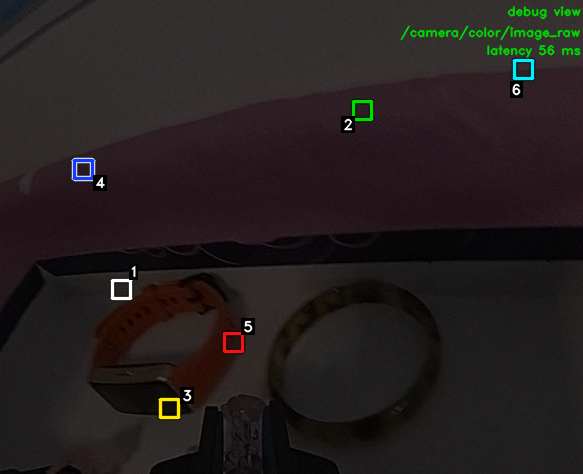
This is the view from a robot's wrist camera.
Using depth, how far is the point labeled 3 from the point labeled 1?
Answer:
about 8.8 cm
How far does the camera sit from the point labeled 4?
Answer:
about 32.1 cm
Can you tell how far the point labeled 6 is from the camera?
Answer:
about 19.0 cm
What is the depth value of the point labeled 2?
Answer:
about 22.1 cm
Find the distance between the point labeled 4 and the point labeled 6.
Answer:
about 28.3 cm
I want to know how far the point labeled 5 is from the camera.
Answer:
about 18.4 cm
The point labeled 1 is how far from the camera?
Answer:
about 23.9 cm
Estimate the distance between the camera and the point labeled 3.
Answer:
about 17.2 cm
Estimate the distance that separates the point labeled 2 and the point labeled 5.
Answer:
about 12.0 cm
